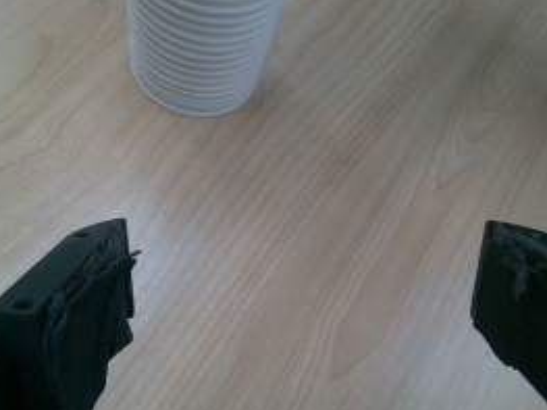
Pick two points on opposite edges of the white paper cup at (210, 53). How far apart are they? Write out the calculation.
True span ≈ 6.7 cm
Edges: (132, 53), (267, 53)
Apparent span = 267 - 132 = 135 px
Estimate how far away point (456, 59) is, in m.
0.305
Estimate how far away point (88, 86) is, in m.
0.237
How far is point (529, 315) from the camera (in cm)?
7.2
